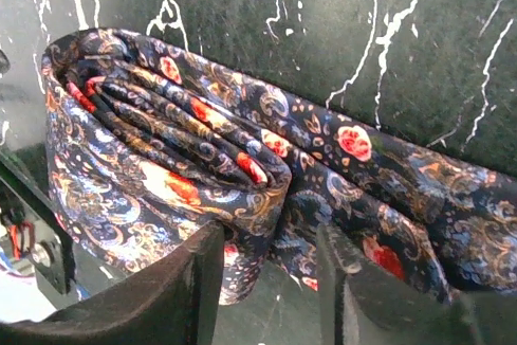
measured fingertip distance to the patterned fabric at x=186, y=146: 4 centimetres
